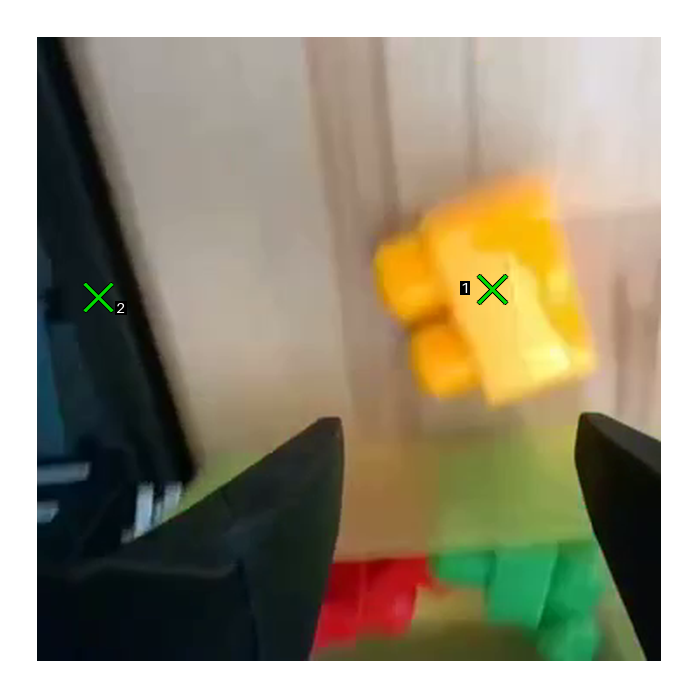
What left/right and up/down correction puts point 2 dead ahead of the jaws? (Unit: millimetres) left by 121 millimetres and up by 3 millimetres
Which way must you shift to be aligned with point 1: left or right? right
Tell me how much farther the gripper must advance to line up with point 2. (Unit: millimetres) 96 millimetres
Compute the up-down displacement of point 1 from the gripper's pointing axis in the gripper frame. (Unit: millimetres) up by 12 millimetres
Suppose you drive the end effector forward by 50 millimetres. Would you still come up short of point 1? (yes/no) yes
